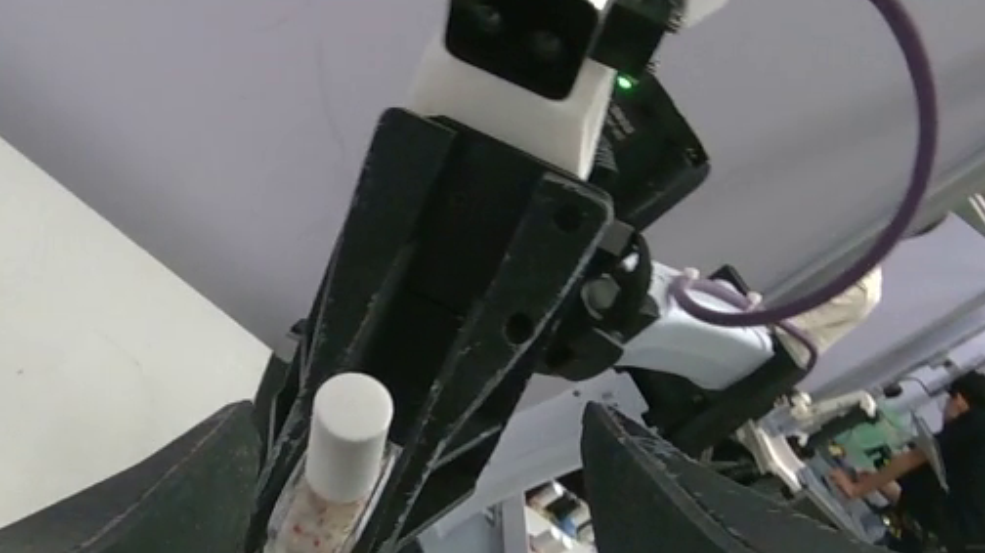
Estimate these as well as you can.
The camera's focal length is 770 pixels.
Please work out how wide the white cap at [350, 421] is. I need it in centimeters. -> Looks like 1.6 centimeters.
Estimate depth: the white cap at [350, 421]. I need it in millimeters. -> About 154 millimeters from the camera.
